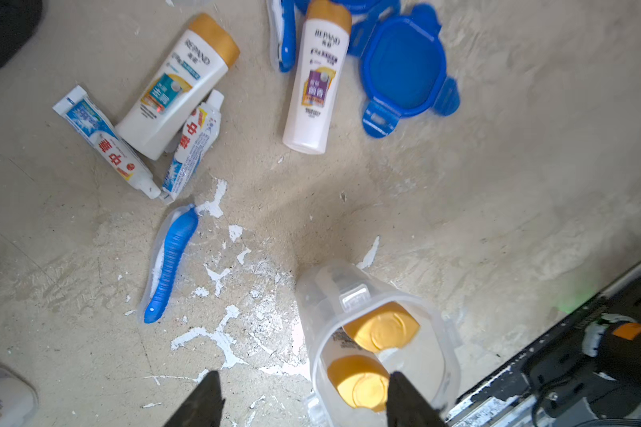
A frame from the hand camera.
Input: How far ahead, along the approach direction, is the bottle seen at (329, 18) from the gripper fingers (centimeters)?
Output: 22.3
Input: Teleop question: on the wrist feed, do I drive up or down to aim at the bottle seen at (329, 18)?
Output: up
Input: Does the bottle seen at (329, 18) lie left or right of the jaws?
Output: right
